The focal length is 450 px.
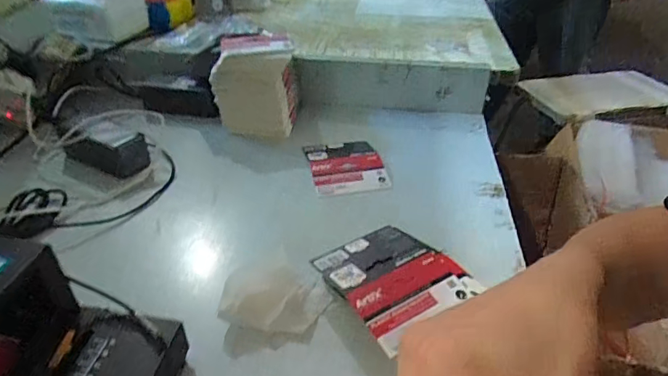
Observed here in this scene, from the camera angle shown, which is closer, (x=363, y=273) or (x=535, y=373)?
(x=535, y=373)

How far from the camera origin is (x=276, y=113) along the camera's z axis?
0.700 meters

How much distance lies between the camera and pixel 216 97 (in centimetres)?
70.0

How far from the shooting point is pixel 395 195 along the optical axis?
0.579 m

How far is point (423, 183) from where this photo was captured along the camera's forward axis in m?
0.605

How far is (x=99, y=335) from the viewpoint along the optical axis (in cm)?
35.3

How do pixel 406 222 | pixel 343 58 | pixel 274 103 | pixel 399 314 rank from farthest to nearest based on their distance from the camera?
pixel 343 58, pixel 274 103, pixel 406 222, pixel 399 314

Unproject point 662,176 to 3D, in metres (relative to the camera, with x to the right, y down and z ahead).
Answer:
(0.788, -0.027, 1.081)

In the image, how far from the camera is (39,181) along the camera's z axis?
0.607m

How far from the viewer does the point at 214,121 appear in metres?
0.734

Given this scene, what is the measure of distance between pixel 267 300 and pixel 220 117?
40.6 cm

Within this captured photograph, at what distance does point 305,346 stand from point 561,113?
1.035 meters

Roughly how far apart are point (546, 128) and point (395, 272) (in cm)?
96.9

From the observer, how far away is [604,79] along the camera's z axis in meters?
1.365

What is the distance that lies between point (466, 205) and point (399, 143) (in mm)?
154

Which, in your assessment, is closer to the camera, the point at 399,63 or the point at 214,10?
the point at 399,63

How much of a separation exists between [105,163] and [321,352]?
1.337 feet

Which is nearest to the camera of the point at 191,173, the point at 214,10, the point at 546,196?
the point at 191,173

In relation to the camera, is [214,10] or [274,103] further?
[214,10]

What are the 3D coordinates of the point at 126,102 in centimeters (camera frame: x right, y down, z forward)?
(-36.0, -14.9, 77.9)

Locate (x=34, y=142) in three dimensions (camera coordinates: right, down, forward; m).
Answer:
(-0.415, -0.063, 0.625)

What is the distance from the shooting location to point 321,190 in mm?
582

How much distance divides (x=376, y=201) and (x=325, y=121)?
0.211 m
